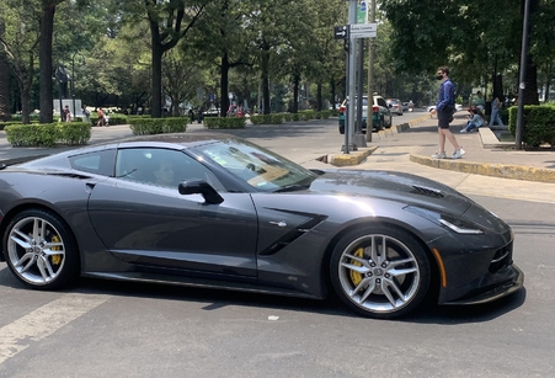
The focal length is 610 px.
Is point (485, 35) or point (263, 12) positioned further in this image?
point (263, 12)

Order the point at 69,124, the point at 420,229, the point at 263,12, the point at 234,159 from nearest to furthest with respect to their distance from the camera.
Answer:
the point at 420,229 → the point at 234,159 → the point at 69,124 → the point at 263,12

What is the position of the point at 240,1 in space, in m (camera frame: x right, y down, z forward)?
(-1.87, -9.45, 30.66)

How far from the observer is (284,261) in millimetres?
4517

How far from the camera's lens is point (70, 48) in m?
49.9

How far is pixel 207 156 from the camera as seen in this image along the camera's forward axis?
5.00 metres

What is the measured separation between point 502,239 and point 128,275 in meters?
2.90

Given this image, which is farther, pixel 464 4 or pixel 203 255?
pixel 464 4

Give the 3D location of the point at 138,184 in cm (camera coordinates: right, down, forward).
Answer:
(-115, -4, 499)

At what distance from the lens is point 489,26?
2672 cm

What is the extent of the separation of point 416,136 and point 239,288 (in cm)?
2119

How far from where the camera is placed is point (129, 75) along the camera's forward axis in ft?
196

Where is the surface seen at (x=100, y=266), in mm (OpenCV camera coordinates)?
(-1476, 646, 5000)

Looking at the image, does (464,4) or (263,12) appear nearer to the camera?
(464,4)

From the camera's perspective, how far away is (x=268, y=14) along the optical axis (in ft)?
111

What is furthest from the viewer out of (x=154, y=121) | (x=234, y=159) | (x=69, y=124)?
(x=154, y=121)

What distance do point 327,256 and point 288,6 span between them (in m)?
32.5

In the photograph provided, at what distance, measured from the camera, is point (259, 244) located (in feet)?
15.0

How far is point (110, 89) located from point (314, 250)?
63962 millimetres

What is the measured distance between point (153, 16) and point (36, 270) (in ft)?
71.9

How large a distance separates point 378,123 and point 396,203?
2350 cm

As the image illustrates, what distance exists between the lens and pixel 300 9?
35773 millimetres

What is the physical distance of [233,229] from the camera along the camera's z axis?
181 inches
